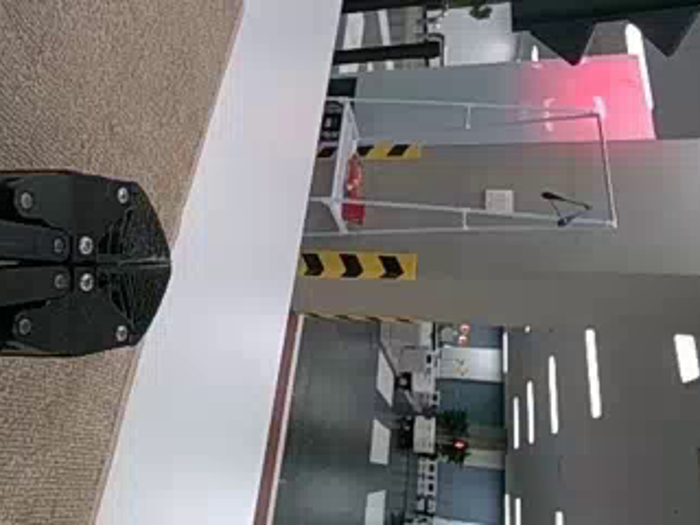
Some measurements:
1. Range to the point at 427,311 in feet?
8.8 ft
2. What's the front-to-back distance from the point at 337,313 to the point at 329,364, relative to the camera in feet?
4.0 ft
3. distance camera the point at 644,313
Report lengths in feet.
7.7 ft
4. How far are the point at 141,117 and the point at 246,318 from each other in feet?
0.7 ft
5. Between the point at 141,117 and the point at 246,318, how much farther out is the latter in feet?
0.5 ft
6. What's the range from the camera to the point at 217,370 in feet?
1.1 ft
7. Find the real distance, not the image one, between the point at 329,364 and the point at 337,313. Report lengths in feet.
4.4 ft
